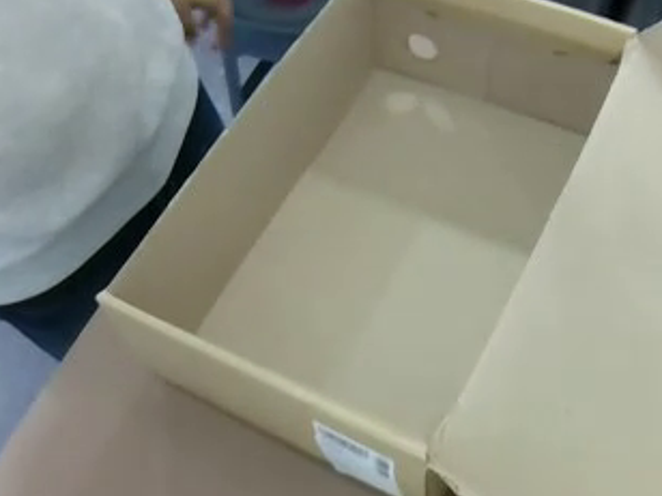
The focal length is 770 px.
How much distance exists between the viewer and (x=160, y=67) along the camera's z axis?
2.034 ft

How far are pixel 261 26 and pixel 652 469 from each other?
122.4cm

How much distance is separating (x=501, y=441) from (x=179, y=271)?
235 mm

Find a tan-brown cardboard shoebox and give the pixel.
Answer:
[375, 258]

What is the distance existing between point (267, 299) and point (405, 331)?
9.9 centimetres

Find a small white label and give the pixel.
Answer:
(357,454)

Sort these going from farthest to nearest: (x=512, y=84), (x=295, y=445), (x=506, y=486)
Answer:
(x=512, y=84) > (x=295, y=445) > (x=506, y=486)

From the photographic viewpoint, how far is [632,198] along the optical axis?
0.43 m

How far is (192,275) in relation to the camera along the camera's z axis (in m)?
0.51

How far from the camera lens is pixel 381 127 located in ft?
2.02

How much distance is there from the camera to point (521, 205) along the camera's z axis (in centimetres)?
56.0

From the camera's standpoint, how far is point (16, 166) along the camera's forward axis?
1.695ft

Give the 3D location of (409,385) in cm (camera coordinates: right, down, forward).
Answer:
(5.1, 8.8, 49.3)

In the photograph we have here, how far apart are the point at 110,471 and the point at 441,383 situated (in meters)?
0.23

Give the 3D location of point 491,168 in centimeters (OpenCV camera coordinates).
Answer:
(12.1, -6.2, 58.1)

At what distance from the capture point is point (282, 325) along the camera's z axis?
52.7 cm

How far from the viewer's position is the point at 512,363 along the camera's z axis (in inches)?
14.81

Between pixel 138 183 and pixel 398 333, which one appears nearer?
pixel 398 333

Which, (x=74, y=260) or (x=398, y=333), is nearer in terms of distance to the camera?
(x=398, y=333)
